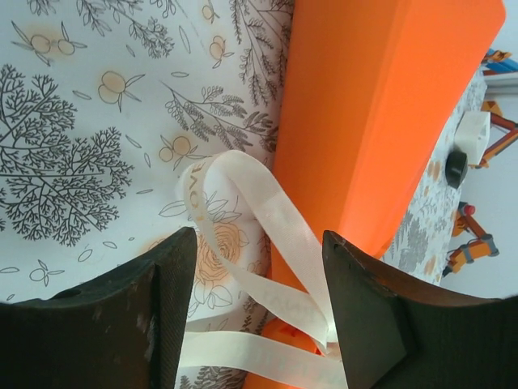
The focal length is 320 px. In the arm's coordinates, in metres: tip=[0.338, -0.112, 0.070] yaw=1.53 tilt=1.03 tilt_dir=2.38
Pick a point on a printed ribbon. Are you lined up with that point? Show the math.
Printed ribbon: pixel (288, 365)
Spot straight below the gripper: (196, 218)
Offset right in the image ~ 0.048 m
Offset up in the image ~ -0.106 m
Image right, in the arm's axes = (cos(yaw), sin(yaw)) = (cos(1.53), sin(1.53)) = (0.041, 0.999)
Image up, in the arm's axes = (-sin(yaw), cos(yaw)) = (-0.999, 0.041)
Move = offset right * image right + offset up * image up = 0.048 * (0.041, 0.999) + (-0.106) * (-0.999, 0.041) = (0.108, 0.044) m
Goal = tip + move = (0.338, -0.112) + (0.108, 0.044) = (0.446, -0.068) m
Distance to move = sqrt(0.108**2 + 0.044**2) = 0.117 m
Lined up (within 0.02 m)? 0.117 >= 0.02, so no
